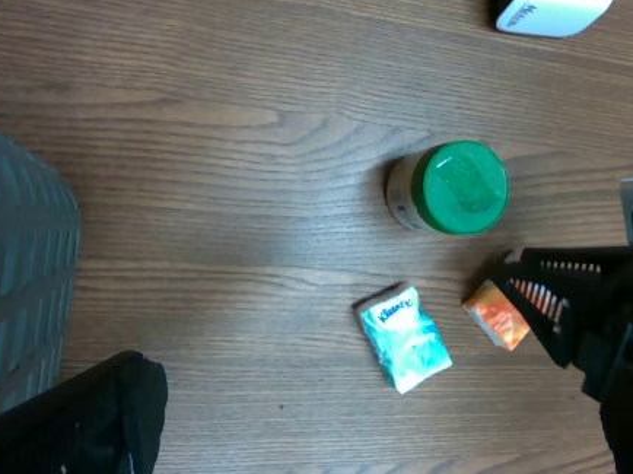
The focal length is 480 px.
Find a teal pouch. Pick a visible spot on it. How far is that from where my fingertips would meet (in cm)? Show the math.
Where the fingertips would meet: pixel (373, 380), depth ≈ 9.5 cm
Teal pouch: pixel (400, 328), depth ≈ 36.8 cm
Forward = object depth - fingertip depth = 36.8 - 9.5 = 27.3 cm
Right of the fingertips ≈ 1.8 cm
Down from the fingertips ≈ 5.7 cm
Straight-line distance = √(forward² + right² + down²) = √(27.3² + 1.8² + 5.7²) = 27.9 cm
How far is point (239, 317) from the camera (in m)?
0.37
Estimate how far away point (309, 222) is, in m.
0.38
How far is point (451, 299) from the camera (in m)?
0.41
